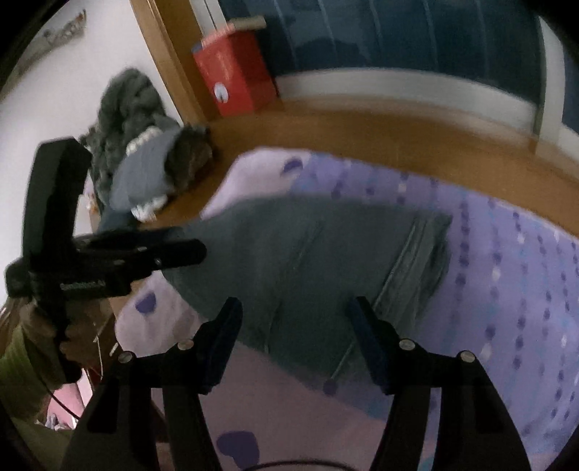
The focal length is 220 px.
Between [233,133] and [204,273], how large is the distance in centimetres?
37.2

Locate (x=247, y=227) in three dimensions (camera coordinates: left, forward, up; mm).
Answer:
(37, 179, 11)

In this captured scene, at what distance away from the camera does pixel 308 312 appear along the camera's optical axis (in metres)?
0.136

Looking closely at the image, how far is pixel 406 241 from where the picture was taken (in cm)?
13.9

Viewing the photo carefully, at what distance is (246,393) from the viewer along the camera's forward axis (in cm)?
15.8

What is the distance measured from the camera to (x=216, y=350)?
0.073 meters

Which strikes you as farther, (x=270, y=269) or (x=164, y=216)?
(x=164, y=216)

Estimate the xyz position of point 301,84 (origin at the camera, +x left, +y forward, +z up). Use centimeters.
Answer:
(-1.8, 39.1, 33.6)

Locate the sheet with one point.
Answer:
[506,289]

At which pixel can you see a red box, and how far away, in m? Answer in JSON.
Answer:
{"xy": [235, 76], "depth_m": 0.346}

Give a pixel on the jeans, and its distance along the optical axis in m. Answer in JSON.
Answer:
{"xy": [307, 253], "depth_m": 0.155}

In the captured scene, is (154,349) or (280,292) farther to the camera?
(154,349)

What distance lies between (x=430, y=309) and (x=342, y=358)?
102 mm

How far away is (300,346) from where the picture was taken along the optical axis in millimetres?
129

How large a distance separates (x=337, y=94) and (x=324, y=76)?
4.8cm

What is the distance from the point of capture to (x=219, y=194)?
35.7cm

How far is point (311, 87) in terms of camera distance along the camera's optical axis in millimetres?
383

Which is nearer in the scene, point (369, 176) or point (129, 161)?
point (369, 176)

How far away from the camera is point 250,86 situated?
1.203 feet

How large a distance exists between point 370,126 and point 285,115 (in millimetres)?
150
